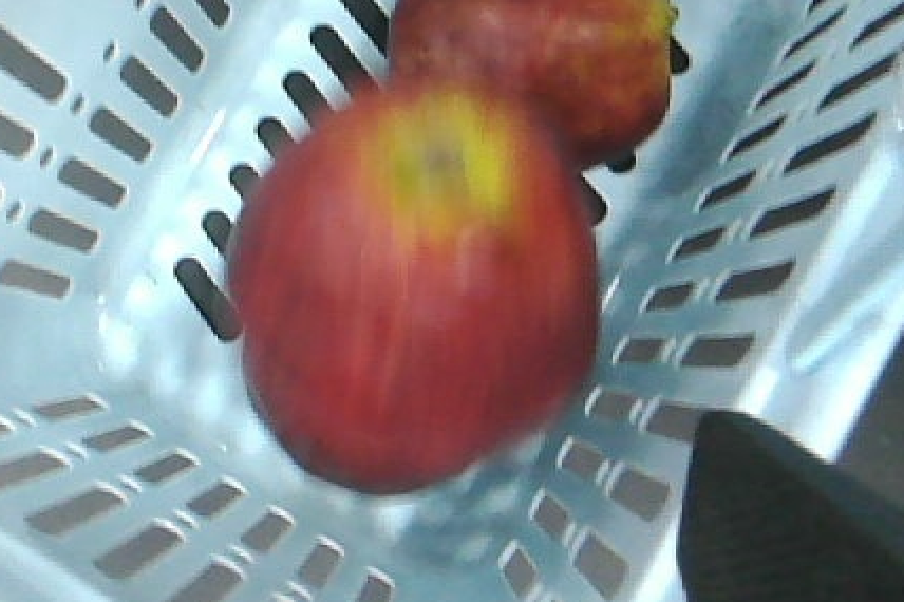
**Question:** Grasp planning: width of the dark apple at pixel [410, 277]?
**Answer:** 8.5 centimetres

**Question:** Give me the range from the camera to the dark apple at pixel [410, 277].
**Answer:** 20.1 centimetres

